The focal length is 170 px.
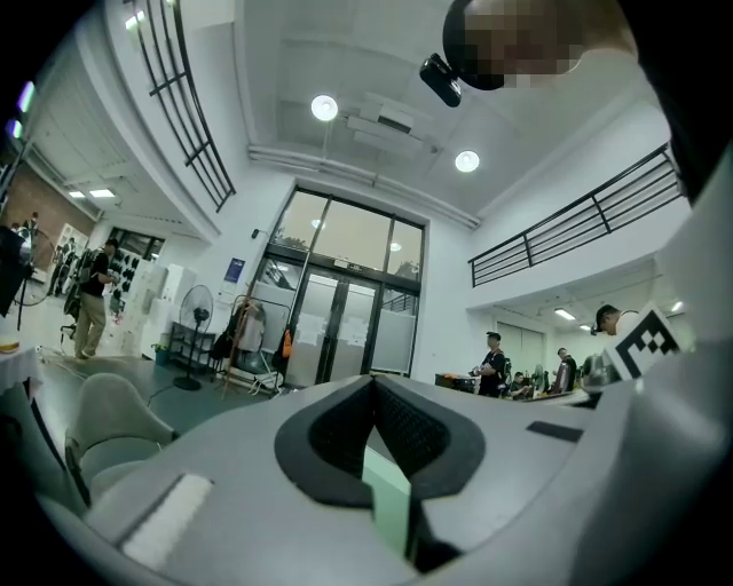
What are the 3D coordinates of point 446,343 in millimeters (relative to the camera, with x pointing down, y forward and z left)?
(1063, 3267, -1584)

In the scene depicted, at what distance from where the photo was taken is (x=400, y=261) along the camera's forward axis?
384.0cm

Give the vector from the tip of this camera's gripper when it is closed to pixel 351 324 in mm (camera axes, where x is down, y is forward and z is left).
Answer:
(558, 3075, 330)

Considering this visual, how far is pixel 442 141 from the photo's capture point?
9.291ft

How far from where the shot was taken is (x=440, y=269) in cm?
363.8

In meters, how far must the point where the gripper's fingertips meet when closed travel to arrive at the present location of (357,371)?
3.23

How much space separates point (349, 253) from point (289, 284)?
136.9cm

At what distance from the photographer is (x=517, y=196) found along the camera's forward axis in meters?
2.86

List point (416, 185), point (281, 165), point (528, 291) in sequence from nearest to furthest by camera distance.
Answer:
point (528, 291), point (281, 165), point (416, 185)

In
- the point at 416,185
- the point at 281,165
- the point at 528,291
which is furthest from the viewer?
the point at 416,185

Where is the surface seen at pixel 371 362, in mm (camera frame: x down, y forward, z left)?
(1322, 3100, -63)

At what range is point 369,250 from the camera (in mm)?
3697

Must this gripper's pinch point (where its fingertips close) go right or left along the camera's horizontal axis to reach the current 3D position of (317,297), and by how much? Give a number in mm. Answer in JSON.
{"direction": "left", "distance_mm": 943}

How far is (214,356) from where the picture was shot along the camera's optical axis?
2030 mm

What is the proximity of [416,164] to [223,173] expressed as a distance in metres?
4.16

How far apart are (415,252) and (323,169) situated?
2811mm

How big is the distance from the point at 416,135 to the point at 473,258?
2.96 m

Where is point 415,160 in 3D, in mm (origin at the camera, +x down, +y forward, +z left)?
(-3131, 3461, -1116)

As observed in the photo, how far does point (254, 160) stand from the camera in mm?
3021

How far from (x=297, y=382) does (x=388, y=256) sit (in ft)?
10.19

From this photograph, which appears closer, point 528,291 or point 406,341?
point 528,291

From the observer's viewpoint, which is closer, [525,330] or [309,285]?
[309,285]

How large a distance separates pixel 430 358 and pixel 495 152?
4.60m

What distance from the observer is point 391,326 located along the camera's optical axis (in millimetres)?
3407

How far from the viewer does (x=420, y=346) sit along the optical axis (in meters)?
3.12

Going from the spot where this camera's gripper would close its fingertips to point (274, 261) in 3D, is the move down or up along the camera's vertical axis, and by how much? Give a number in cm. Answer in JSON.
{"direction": "up", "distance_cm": 64.4}
